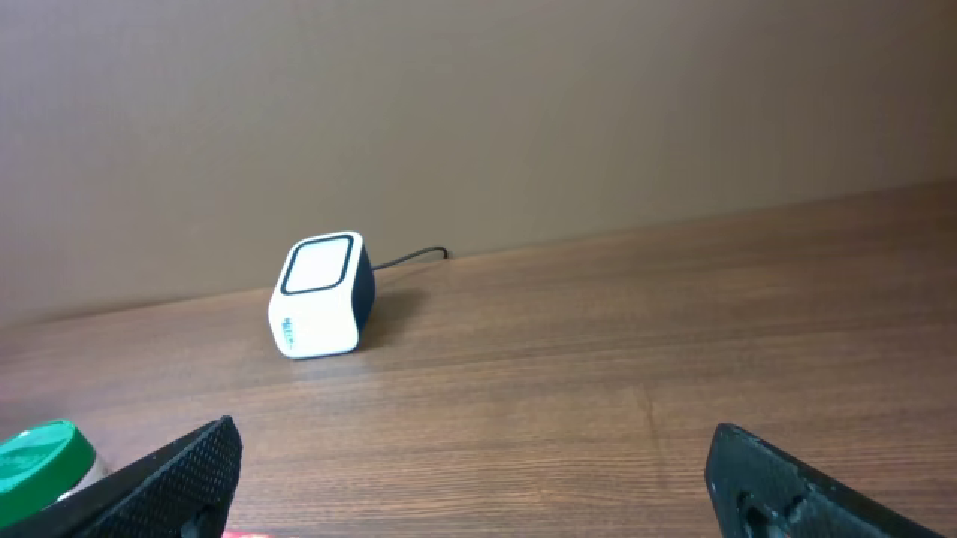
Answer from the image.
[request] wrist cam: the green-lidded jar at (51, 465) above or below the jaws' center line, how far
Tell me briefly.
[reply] Move 157mm down.
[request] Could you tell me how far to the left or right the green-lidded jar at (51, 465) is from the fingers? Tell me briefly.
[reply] Best guess: 254mm left.
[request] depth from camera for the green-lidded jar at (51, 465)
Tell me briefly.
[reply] About 289mm.
